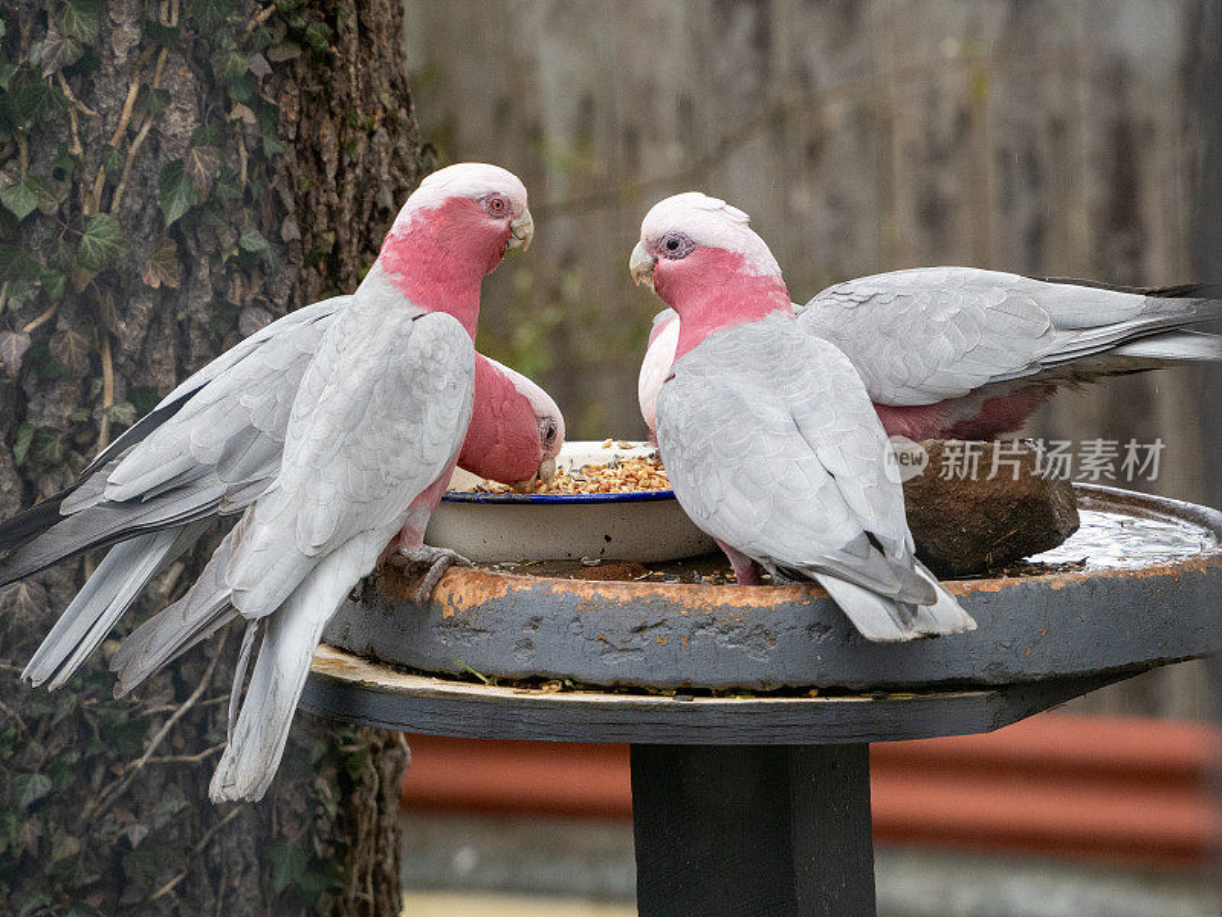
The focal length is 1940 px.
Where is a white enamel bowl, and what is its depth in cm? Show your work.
Position in the image: (565, 518)
Edge pixels: (431, 521), (712, 540)
Apparent size = √((712 - 431)² + (540 - 521)²) = 282 px
True size ≈ 16.5 cm
Distance = focal length × true size / apparent size = 1940 × 16.5 / 282 = 113.5 cm
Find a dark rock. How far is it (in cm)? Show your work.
Position in the image: (984, 506)
Edge pixels: (905, 502), (1077, 511)
Apparent size = √((1077 - 905)² + (511 - 502)²) = 172 px
True size ≈ 9.2 cm
Distance = focal length × true size / apparent size = 1940 × 9.2 / 172 = 103.8 cm
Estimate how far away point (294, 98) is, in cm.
140.6
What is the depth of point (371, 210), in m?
1.490
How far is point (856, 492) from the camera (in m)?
0.973
